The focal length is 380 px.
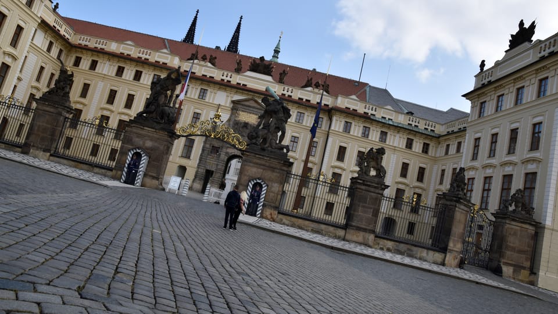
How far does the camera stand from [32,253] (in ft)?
12.1

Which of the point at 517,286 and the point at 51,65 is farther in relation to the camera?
the point at 51,65

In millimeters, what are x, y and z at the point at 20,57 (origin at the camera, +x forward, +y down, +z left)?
(32719, -8619, 22471)

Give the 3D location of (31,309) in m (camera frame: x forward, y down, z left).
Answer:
(2.41, 0.97, 1.59)

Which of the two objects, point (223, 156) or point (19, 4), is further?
point (223, 156)

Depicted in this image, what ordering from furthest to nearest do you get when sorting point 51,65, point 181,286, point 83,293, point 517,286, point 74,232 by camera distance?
point 51,65 > point 517,286 > point 74,232 > point 181,286 > point 83,293

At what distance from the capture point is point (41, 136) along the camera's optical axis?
19156 millimetres

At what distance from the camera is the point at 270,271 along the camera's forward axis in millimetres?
6320

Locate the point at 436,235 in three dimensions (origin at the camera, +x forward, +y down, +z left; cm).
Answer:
(1720, 358, -722)

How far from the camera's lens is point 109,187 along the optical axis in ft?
46.6

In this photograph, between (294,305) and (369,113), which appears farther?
(369,113)

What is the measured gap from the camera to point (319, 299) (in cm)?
525

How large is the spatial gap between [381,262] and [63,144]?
16765 mm

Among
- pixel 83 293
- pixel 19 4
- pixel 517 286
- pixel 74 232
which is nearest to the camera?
pixel 83 293

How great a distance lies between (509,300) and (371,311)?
8212 mm

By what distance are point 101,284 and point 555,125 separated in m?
27.4

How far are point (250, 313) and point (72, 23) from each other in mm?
60859

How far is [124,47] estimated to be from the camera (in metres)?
44.4

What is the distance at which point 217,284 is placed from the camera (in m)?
4.50

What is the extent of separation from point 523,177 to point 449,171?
14356mm

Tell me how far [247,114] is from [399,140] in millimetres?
17466

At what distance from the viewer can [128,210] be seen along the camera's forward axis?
9242 millimetres

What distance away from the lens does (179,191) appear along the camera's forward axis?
88.8 feet
